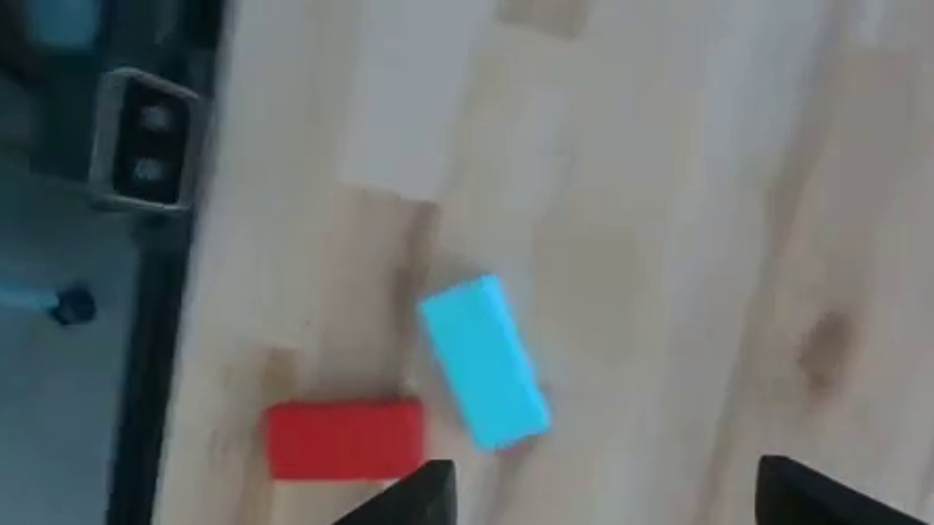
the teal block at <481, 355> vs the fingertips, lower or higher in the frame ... higher
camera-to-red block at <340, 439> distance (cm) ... 26.4
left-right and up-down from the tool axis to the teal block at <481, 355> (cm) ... left by 3.6, down by 3.0
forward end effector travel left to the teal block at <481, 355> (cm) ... 14.5
